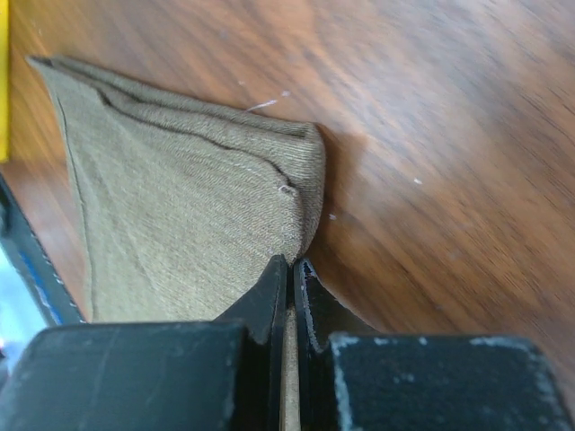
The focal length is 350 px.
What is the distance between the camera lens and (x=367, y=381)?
0.101 ft

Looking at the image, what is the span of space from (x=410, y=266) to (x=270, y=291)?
54 millimetres

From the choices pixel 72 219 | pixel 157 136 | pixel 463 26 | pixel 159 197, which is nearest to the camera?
pixel 463 26

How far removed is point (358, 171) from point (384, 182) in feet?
0.036

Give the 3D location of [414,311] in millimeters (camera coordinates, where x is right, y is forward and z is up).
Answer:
(44, 130, -33)

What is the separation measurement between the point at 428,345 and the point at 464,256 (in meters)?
0.091

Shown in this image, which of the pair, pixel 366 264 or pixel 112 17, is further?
pixel 112 17

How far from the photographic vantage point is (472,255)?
112 millimetres

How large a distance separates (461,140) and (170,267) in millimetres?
180

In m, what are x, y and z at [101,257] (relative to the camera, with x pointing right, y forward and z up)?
(-0.158, 0.287, -0.030)

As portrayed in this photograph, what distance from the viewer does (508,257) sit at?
0.105 metres

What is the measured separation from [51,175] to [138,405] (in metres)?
0.360

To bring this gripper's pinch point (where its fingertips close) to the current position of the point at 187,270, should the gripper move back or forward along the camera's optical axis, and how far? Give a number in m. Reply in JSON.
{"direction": "forward", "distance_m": 0.060}

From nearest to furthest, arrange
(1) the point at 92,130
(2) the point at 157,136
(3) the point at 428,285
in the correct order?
(3) the point at 428,285 < (2) the point at 157,136 < (1) the point at 92,130

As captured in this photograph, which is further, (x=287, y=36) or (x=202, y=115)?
(x=202, y=115)

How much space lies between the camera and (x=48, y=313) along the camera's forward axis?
434 mm

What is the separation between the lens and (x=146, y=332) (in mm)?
34

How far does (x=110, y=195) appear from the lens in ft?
0.813

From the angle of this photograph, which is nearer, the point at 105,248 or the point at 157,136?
the point at 157,136

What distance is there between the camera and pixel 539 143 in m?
0.093

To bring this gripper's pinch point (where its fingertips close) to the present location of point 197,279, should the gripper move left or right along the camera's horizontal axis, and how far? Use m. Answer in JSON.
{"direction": "left", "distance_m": 0.055}

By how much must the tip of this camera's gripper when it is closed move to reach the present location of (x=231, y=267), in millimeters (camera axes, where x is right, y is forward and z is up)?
(-31, 34, -6)

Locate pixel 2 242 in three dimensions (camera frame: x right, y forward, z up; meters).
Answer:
(-0.403, 0.481, -0.030)

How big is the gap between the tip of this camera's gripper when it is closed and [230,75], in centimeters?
8.6

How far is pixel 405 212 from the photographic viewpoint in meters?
0.122

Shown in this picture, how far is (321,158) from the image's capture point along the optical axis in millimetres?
130

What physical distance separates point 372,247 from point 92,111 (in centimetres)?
20.6
